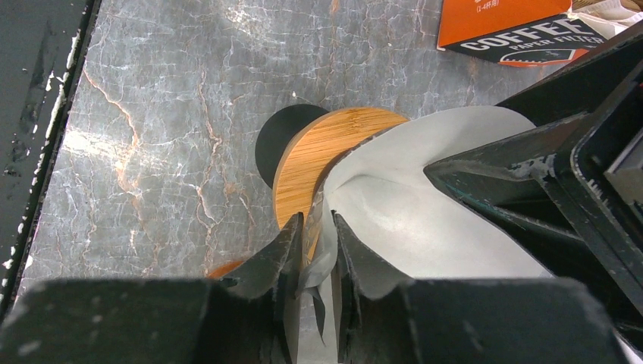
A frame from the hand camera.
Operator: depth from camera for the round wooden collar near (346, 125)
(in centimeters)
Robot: 17.1
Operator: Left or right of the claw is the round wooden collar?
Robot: right
